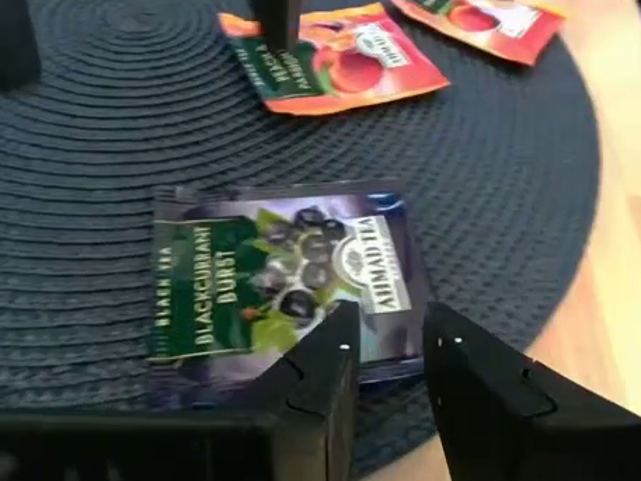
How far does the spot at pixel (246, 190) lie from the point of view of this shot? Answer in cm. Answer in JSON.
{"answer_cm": 14.4}

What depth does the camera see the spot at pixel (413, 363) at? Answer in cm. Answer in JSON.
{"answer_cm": 11.4}

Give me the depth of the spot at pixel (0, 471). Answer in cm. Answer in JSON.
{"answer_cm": 3.7}

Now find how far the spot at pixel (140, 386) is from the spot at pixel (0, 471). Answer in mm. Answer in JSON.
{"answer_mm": 75}

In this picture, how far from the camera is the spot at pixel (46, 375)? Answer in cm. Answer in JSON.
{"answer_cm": 10.8}

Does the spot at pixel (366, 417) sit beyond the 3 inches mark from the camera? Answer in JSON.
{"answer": true}

